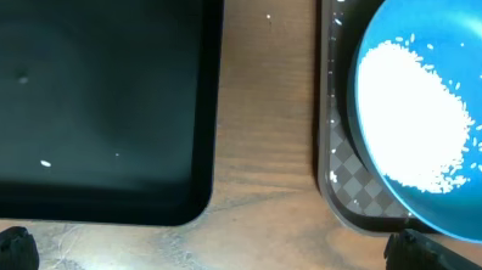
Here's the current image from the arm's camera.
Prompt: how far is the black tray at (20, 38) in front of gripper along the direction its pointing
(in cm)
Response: 19.9 centimeters

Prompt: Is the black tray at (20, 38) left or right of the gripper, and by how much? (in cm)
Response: left 13.4 centimeters

